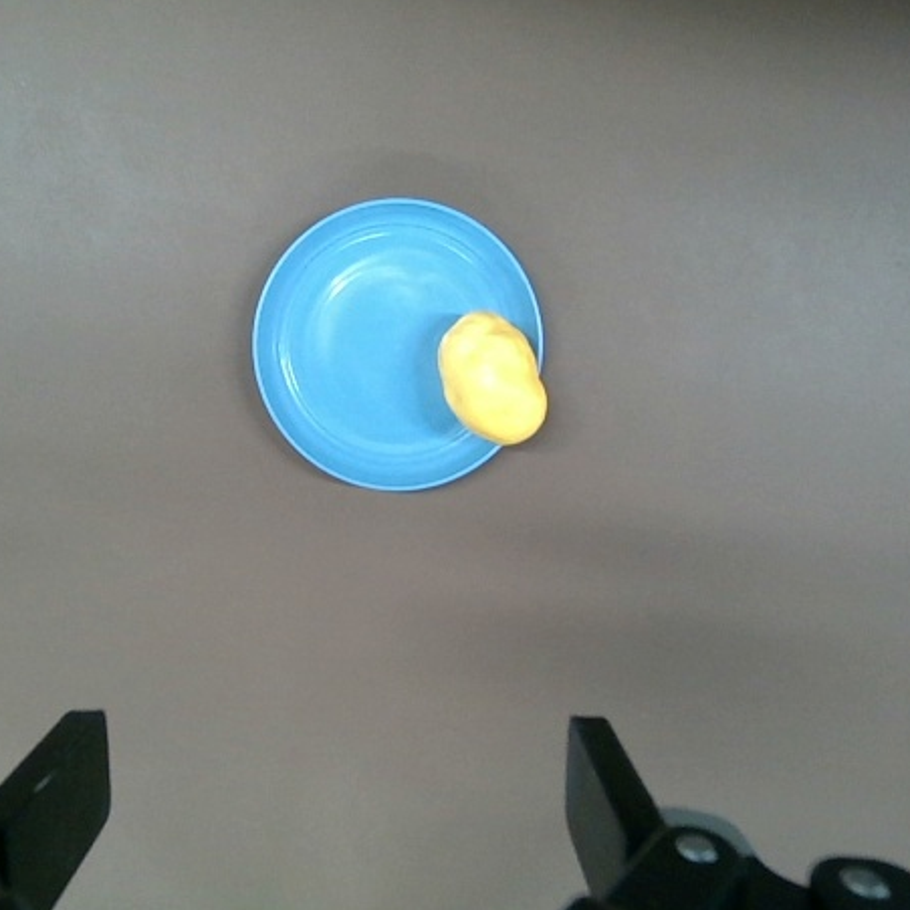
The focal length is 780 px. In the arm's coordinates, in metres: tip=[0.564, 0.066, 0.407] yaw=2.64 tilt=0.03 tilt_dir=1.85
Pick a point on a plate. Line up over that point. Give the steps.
Plate: at (362, 348)
Going straight down, the gripper lands at: (363, 456)
Error right in the picture ≈ 0.000 m
Error up in the picture ≈ 0.077 m
Picture right, in the arm's axes = (cos(yaw), sin(yaw)) = (cos(2.64), sin(2.64)) = (-0.877, 0.481)
Picture up, in the arm's axes = (-sin(yaw), cos(yaw)) = (-0.481, -0.877)
Move = error right × picture right + error up × picture up = 0.000 × (-0.877, 0.481) + 0.077 × (-0.481, -0.877) = (-0.037, -0.068) m
New position = tip + move = (0.564, 0.066) + (-0.037, -0.068) = (0.527, -0.002) m
Distance to move = √((-0.037)² + (-0.068)²) = 0.077 m
Lined up before the move (within 0.02 m)? 0.077 ≥ 0.02, so no
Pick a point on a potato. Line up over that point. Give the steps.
Potato: at (495, 380)
Going straight down, the gripper lands at: (363, 456)
Error right in the picture ≈ 0.086 m
Error up in the picture ≈ 0.055 m
Picture right, in the arm's axes = (cos(yaw), sin(yaw)) = (cos(2.64), sin(2.64)) = (-0.877, 0.481)
Picture up, in the arm's axes = (-sin(yaw), cos(yaw)) = (-0.481, -0.877)
Move = error right × picture right + error up × picture up = 0.086 × (-0.877, 0.481) + 0.055 × (-0.481, -0.877) = (-0.102, -0.007) m
New position = tip + move = (0.564, 0.066) + (-0.102, -0.007) = (0.462, 0.059) m
Distance to move = √((-0.102)² + (-0.007)²) = 0.102 m
Lined up before the move (within 0.02 m)? 0.102 ≥ 0.02, so no
